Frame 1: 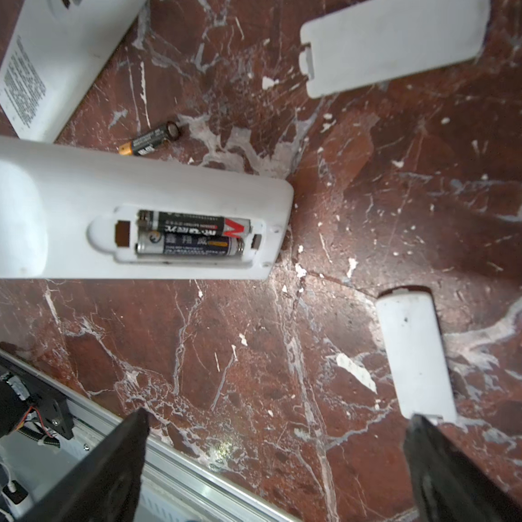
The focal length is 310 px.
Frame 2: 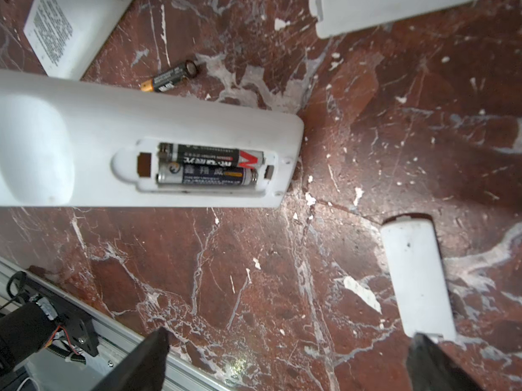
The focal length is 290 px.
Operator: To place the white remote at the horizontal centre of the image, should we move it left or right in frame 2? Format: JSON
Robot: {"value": "right"}
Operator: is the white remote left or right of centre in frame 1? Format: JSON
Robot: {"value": "left"}
